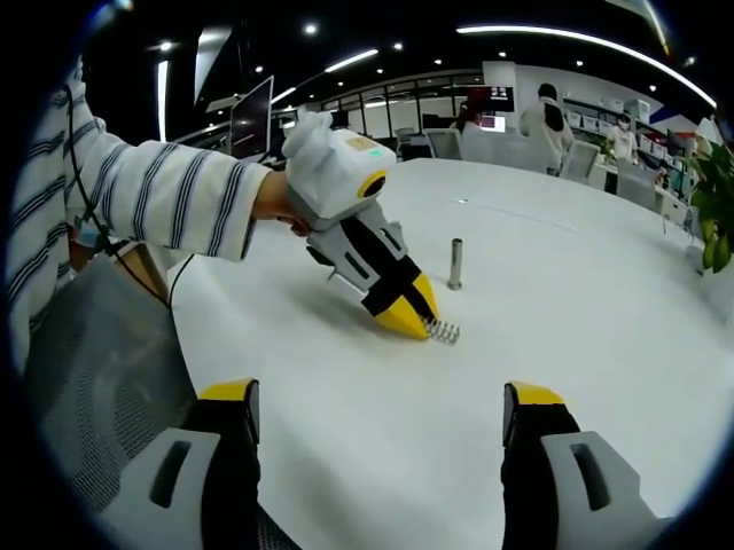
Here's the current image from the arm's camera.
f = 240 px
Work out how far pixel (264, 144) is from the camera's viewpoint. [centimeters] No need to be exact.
51

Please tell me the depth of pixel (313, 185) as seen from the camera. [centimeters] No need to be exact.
15

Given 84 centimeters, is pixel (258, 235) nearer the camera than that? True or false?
true

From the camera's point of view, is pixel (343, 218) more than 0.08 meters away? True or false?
true

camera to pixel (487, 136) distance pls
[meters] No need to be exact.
1.01

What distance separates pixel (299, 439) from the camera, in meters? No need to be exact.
0.15

